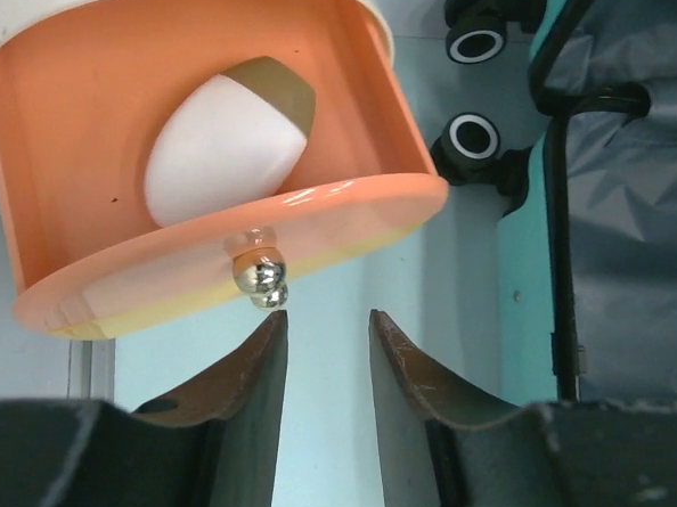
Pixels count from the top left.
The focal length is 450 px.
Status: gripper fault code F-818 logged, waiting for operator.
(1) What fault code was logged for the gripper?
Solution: The logged gripper fault code is F-818.
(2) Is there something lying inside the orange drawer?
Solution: Yes, a rounded white and olive-brown object is lying in it.
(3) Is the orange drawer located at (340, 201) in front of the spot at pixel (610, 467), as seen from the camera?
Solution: no
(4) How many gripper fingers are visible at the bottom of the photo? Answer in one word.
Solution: Two
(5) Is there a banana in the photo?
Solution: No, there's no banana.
